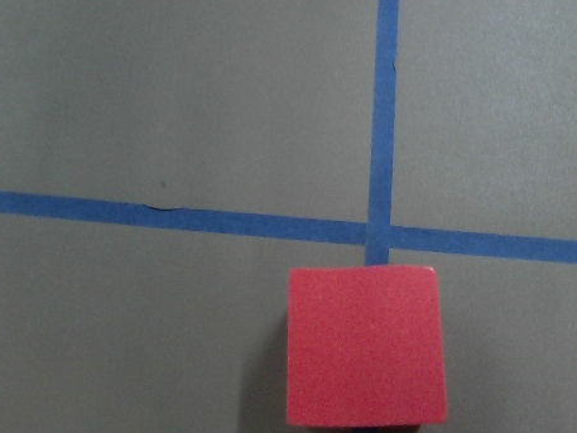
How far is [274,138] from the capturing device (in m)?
0.27

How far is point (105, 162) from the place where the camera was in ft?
0.89

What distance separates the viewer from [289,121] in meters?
0.27

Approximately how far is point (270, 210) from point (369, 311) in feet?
0.27

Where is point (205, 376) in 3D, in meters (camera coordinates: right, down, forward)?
(-0.034, 0.065, 0.240)

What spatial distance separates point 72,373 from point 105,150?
0.325 feet

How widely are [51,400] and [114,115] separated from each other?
0.422 ft

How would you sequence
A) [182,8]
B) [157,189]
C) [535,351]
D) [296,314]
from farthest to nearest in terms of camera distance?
[182,8] > [157,189] > [535,351] > [296,314]

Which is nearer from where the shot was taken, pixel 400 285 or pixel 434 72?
pixel 400 285

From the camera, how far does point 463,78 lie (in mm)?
268

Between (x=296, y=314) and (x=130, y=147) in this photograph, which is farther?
(x=130, y=147)

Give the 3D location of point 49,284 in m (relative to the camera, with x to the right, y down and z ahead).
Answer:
(-0.103, 0.029, 0.256)

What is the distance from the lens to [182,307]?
249 millimetres

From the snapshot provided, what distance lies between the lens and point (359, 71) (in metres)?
0.27

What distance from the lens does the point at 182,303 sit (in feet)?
0.82

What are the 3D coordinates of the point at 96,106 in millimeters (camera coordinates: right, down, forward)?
(-91, -52, 279)

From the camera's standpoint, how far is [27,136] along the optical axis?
0.28m

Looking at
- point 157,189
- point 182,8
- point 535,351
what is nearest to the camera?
point 535,351

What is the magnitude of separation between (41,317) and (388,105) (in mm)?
179

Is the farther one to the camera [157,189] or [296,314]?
[157,189]

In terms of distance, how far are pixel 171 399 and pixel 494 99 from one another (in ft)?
0.63

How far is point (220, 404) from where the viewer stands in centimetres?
23.6

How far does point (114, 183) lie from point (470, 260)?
161 mm
